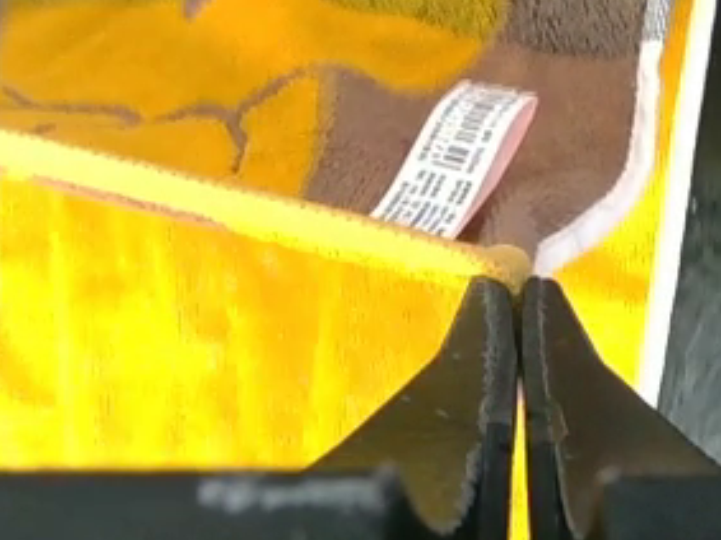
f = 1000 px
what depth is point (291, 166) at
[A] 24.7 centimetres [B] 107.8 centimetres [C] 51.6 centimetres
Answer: A
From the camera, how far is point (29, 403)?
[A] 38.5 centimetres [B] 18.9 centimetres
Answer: A
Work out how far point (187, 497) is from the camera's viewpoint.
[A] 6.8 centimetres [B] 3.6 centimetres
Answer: B
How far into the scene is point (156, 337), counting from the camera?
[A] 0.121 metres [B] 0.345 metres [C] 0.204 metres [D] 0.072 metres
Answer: B
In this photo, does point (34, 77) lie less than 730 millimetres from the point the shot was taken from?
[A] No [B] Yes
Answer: B
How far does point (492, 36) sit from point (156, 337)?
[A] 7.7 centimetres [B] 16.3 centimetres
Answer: B
